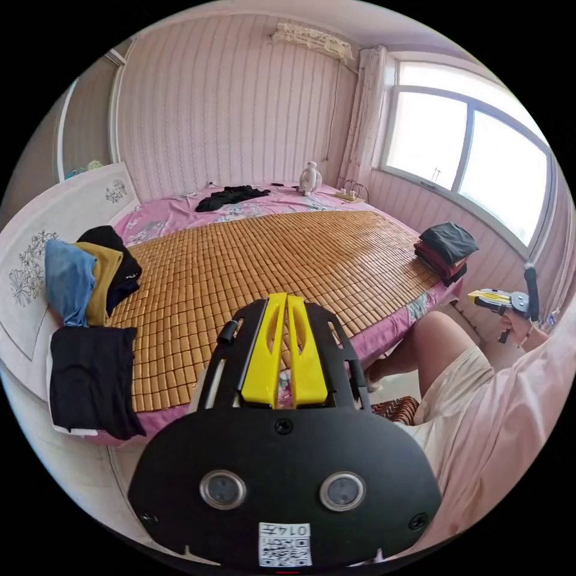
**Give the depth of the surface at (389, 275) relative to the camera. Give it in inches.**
30.6

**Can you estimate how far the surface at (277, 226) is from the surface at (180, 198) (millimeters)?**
1560

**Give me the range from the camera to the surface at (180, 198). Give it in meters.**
1.608

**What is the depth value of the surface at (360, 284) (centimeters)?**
70.0

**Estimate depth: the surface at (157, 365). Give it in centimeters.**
38.2

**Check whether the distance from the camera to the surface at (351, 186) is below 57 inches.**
No

